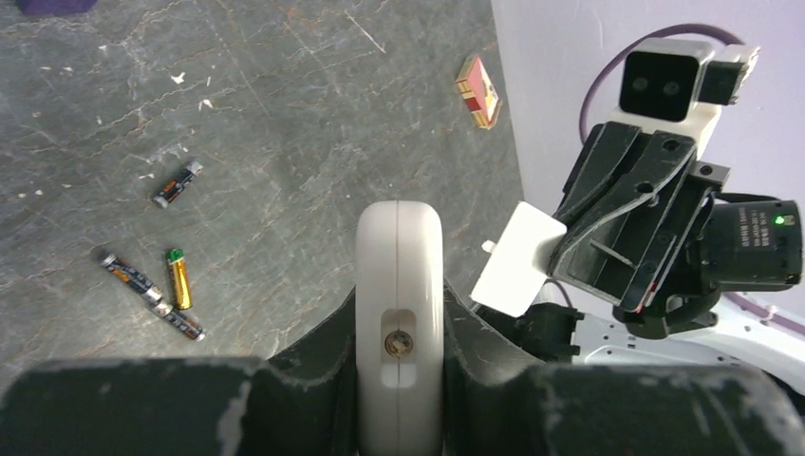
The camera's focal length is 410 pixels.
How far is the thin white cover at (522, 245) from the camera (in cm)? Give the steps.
True size ≈ 4.8 cm
Edge pixels: (495, 309), (537, 210)
Size in pixels = √((537 − 495)² + (309 − 210)²) = 108 px
Depth = focal length × true size / size in pixels = 410 × 4.8 / 108 = 18.2 cm
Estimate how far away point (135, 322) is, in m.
0.27
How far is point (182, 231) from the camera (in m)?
0.30
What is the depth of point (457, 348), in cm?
8.0
